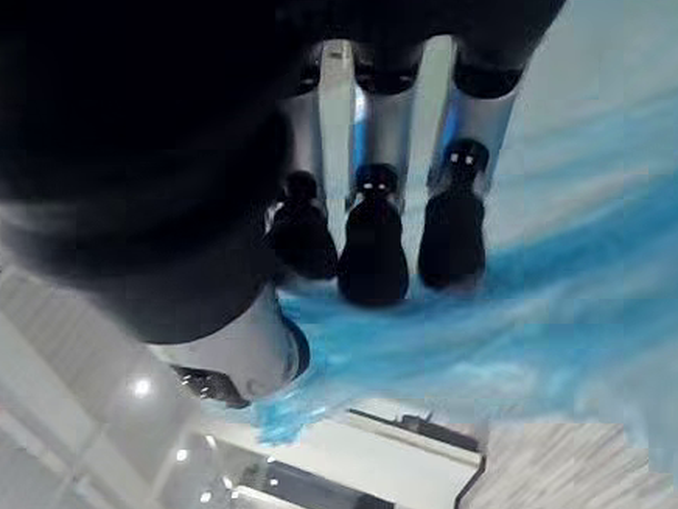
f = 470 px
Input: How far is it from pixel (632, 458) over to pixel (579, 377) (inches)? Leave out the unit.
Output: 66.8
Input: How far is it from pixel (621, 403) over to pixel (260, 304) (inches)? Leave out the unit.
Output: 3.8
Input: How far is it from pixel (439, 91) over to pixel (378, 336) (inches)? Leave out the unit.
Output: 2.3
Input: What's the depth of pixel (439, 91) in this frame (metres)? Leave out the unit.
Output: 0.097
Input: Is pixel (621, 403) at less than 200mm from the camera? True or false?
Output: true
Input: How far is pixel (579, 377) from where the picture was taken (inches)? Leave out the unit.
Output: 4.7
